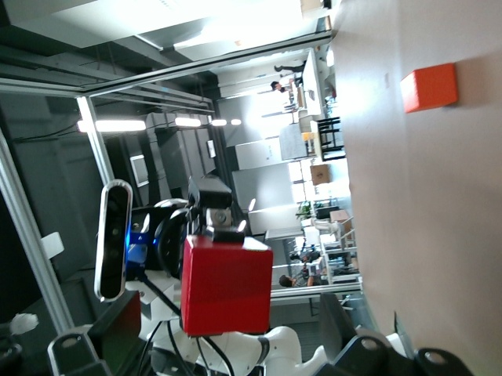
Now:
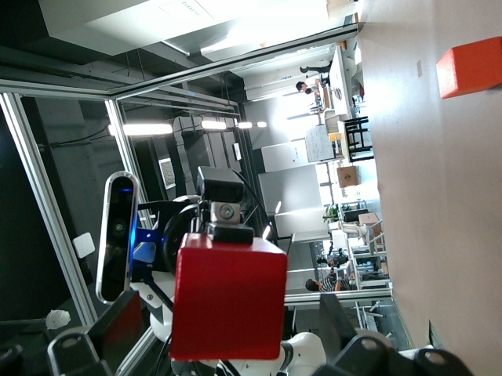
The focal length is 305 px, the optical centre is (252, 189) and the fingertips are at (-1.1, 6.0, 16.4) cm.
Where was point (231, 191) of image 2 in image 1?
[222, 199]
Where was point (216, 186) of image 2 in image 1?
[210, 196]
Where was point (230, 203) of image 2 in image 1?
[222, 209]
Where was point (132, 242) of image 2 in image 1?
[127, 244]
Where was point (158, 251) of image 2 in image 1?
[151, 252]
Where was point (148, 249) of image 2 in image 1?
[139, 250]
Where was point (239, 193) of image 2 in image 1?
[229, 201]
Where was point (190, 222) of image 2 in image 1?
[186, 225]
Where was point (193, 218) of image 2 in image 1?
[186, 222]
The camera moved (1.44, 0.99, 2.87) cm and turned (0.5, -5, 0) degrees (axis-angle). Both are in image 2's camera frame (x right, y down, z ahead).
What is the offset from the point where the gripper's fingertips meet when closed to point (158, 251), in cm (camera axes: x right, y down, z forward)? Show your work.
In image 1: (151, 252)
Lens distortion: small
With the camera's turn undone = (151, 252) rotated by (-0.5, 5, 0) degrees = (180, 253)
Parallax in x = 180 - 158 = 22 px
Pixels from centre = 180 - 252 = -72 px
Depth = (focal length × move right - pixels from centre × move ahead) / parallax = (305 × 1.44 - (-72) × 2.87) / 22 = (439.2 - (-206.64)) / 22 = 645.84 / 22 = 29.4 cm
Right of the camera = (x - centre x) × depth / focal length = (158 - 252) × 29.4 / 305 = -9.1 cm
Down from the camera = (y - centre y) × depth / focal length = (251 - 189) × 29.4 / 305 = 6.0 cm
From the fingertips = (right, down, depth) - fingertips = (-9.1, 6.0, 29.4) - (-1.1, 6.0, 16.4) = (-8.0, 0.0, 13.0) cm
Between the fingers? no
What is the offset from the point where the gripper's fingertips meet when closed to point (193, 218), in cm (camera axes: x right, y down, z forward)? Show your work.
In image 1: (186, 222)
Lens distortion: small
With the camera's turn undone = (186, 222) rotated by (-0.5, 5, 0) degrees = (213, 224)
Parallax in x = 213 - 193 = 20 px
Pixels from centre = 213 - 252 = -39 px
Depth = (focal length × move right - pixels from centre × move ahead) / parallax = (305 × 1.44 - (-39) × 2.87) / 20 = (439.2 - (-111.93)) / 20 = 551.13 / 20 = 27.6 cm
Right of the camera = (x - centre x) × depth / focal length = (193 - 252) × 27.6 / 305 = -5.3 cm
Down from the camera = (y - centre y) × depth / focal length = (218 - 189) × 27.6 / 305 = 2.6 cm
From the fingertips = (right, down, depth) - fingertips = (-5.3, 2.6, 27.6) - (-1.1, 6.0, 16.4) = (-4.2, -3.4, 11.2) cm
Between the fingers? no
